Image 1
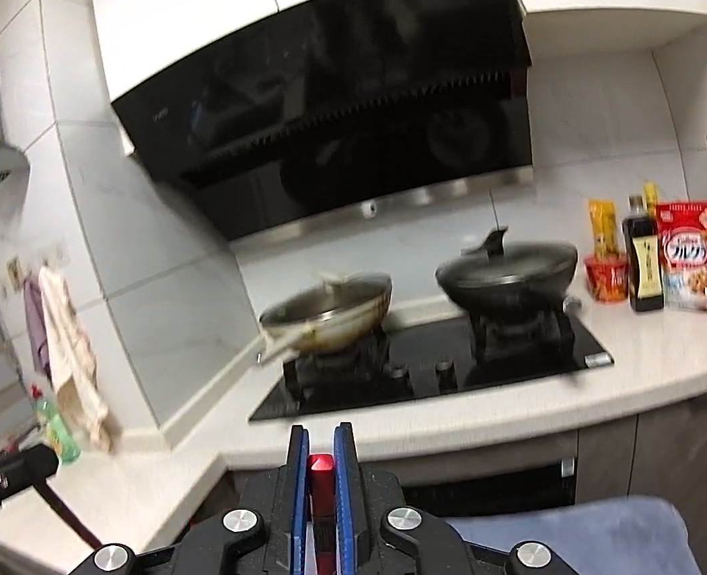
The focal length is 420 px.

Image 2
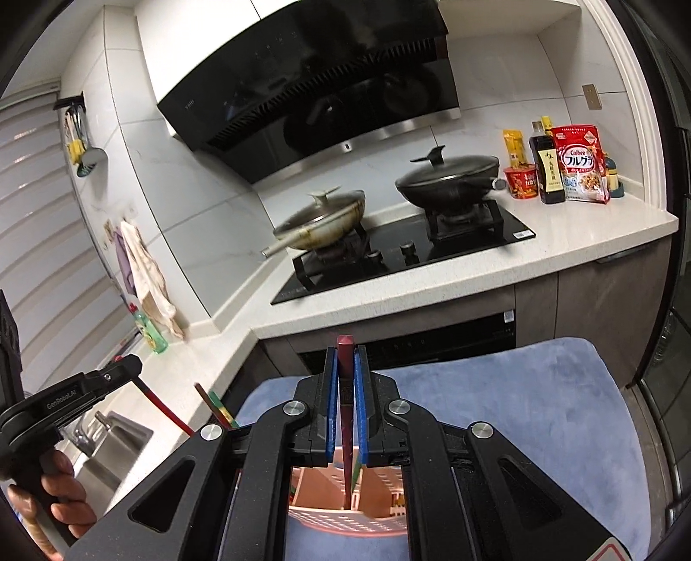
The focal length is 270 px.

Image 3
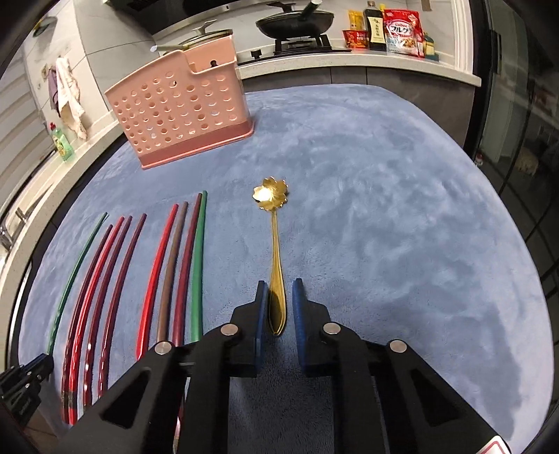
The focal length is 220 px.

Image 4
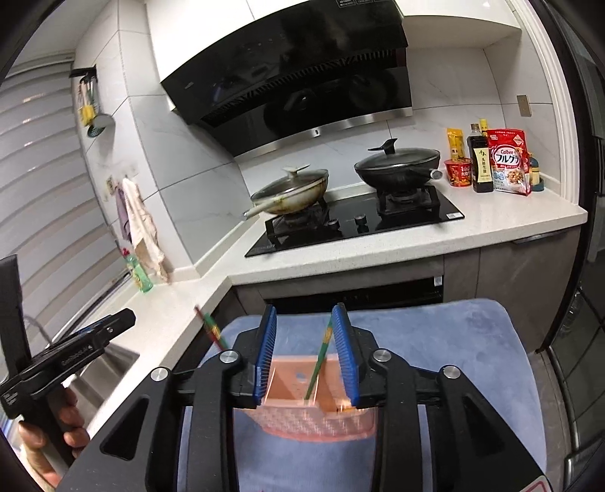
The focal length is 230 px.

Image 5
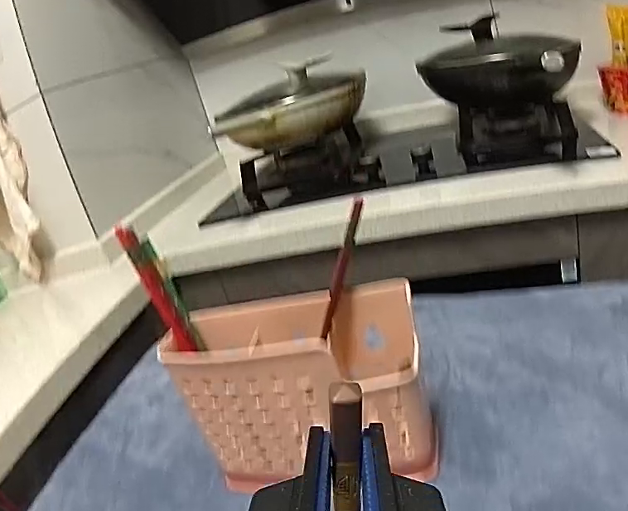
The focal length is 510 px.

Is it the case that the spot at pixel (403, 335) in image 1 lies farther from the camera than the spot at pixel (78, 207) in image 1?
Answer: yes
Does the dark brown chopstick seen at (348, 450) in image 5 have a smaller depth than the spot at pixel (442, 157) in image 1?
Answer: yes
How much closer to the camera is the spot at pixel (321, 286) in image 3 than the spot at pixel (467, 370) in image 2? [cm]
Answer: 27.3 centimetres
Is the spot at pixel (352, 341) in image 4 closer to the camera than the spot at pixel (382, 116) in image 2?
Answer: yes
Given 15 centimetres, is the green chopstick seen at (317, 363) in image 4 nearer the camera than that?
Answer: no
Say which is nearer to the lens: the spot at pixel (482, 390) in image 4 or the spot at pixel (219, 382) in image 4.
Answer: the spot at pixel (219, 382) in image 4
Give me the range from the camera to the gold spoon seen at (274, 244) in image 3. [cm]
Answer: 14.8 centimetres
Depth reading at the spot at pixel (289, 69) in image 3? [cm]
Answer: 51.0 centimetres
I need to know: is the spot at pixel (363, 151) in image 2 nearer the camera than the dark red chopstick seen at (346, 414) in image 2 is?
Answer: no
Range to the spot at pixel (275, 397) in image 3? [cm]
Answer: 8.8 centimetres
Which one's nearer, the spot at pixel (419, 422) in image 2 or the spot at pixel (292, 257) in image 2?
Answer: the spot at pixel (419, 422) in image 2
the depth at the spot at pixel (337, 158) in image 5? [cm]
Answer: 105.0 centimetres
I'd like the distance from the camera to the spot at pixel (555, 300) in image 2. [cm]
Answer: 50.4 centimetres
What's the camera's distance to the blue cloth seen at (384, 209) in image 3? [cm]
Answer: 15.1 centimetres
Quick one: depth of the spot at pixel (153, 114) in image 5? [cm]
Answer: 114.2 centimetres
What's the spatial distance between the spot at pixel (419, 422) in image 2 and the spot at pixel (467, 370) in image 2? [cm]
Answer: 38.6 centimetres
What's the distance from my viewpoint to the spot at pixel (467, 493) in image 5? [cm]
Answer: 34.1 centimetres
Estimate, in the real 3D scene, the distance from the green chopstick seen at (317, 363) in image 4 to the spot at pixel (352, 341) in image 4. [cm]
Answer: 19.7 centimetres
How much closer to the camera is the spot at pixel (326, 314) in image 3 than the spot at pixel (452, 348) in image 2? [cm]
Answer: 54.2 centimetres
